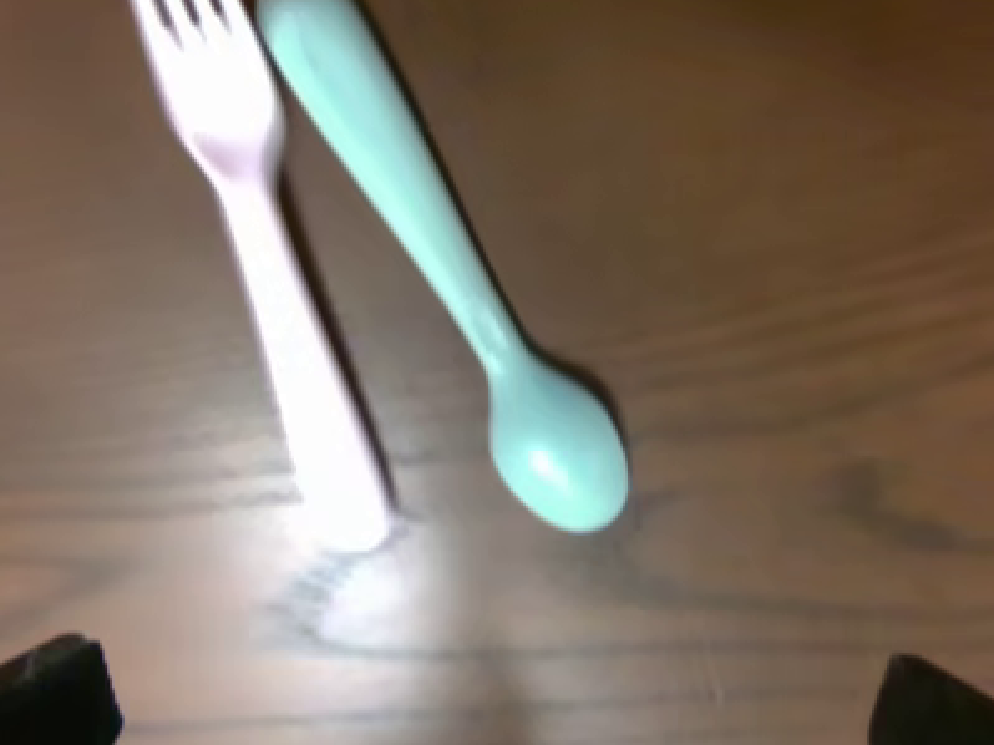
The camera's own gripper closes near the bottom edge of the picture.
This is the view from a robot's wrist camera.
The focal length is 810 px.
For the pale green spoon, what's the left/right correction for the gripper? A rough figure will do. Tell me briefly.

0.02 m to the right, approximately.

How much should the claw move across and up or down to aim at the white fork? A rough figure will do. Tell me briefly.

Jog 0.06 m to the left and 0.07 m up.

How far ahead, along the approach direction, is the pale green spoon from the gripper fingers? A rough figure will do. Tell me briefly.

Something like 0.12 m.

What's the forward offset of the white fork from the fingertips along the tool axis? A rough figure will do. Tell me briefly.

0.13 m along the approach axis.

